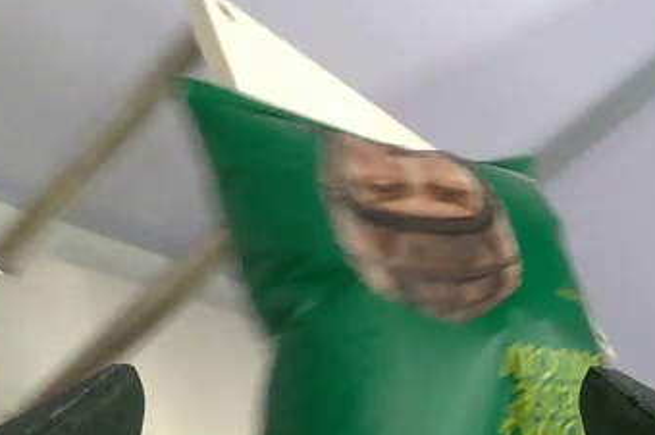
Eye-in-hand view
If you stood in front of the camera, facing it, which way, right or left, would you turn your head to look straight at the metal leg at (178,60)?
right

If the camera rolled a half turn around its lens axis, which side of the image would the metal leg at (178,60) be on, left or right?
right

